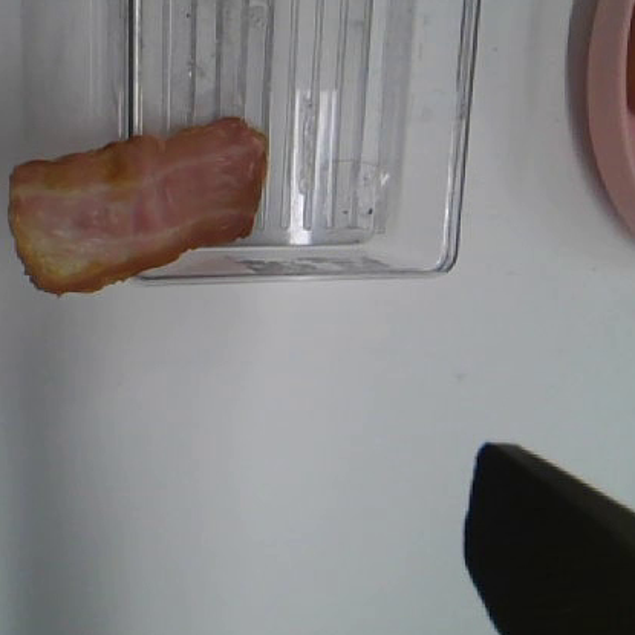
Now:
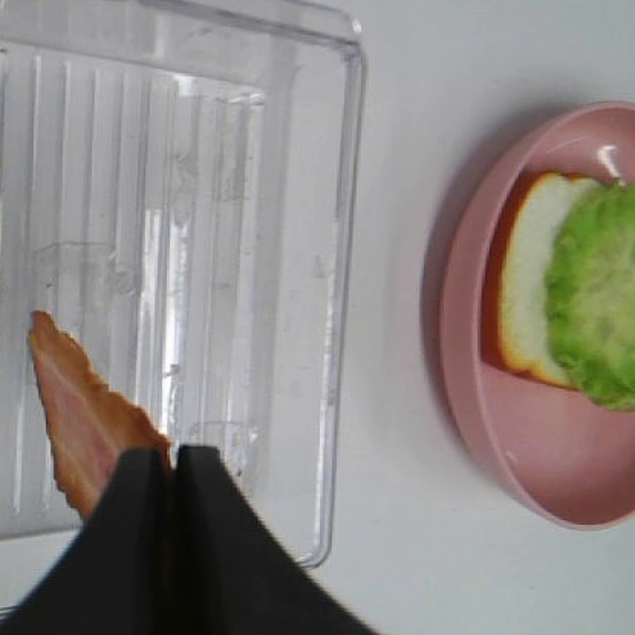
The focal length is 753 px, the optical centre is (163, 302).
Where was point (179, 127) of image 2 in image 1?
out of view
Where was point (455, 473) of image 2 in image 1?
[598, 231]
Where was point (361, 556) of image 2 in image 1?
[493, 303]
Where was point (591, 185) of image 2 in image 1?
out of view
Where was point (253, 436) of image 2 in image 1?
[384, 177]
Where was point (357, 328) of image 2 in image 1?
[496, 73]
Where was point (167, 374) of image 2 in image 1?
[300, 106]
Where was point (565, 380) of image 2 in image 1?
out of view
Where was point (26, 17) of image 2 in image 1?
out of view
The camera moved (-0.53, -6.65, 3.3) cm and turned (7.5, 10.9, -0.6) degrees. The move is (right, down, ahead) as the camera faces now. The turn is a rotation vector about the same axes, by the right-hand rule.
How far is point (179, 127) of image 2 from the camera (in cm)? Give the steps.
Match in image 1: out of view, so can't triangulate
Estimated depth: about 29.1 cm
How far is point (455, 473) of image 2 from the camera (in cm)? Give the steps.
Match in image 1: (598, 231)
Lens distortion: small
Without the rotation = (598, 231) rotated by (-7.5, -10.9, 0.6) degrees = (423, 335)
Parallax in y = 335 - 473 = -138 px
Pixels from centre = 335 - 302 = 33 px
Depth = (focal length * move down - pixels from centre * move ahead) / parallax = (753 * (-6.65) - 33 * 3.3) / (-138) = (-5007.45 - 108.9) / (-138) = -5116.35 / (-138) = 37.1 cm
